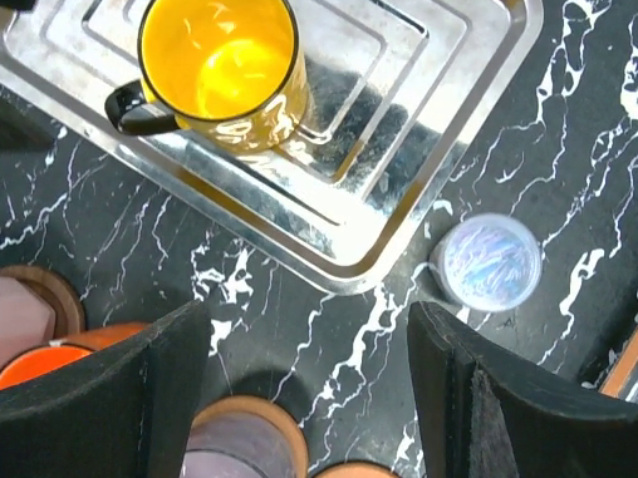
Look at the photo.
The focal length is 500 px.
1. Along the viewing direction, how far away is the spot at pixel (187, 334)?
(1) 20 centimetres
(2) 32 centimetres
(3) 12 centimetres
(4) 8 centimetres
3
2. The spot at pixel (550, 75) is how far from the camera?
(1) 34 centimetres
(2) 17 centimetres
1
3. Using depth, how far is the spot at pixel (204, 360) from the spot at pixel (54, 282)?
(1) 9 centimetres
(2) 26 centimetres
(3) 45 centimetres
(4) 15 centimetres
2
